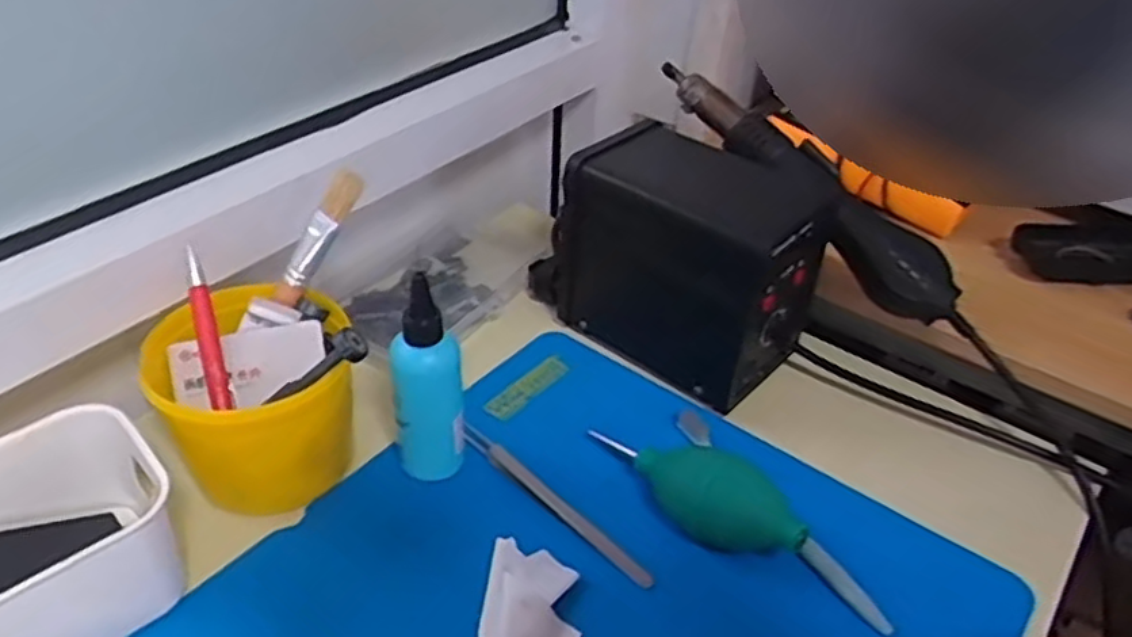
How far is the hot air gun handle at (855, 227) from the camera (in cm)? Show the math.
Edges: (661, 66), (960, 294)
Real span across the line of sight ≈ 26.1 cm
Span in the image = √((960 − 661)² + (294 − 66)²) = 376 px
Focal length ≈ 840 px
Depth = focal length × real span ÷ span in the image = 840 × 26.1 ÷ 376 = 58.3 cm
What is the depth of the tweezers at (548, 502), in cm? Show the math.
Edges: (464, 426), (652, 585)
Real span across the line of sight ≈ 14.3 cm
Span in the image = √((652 − 464)² + (585 − 426)²) = 246 px
Depth = focal length × real span ÷ span in the image = 840 × 14.3 ÷ 246 = 48.8 cm
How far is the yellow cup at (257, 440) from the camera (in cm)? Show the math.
Edges: (249, 284), (248, 515)
Real span across the line of sight ≈ 13.3 cm
Span in the image = √((249 − 248)² + (515 − 284)²) = 231 px
Depth = focal length × real span ÷ span in the image = 840 × 13.3 ÷ 231 = 48.4 cm
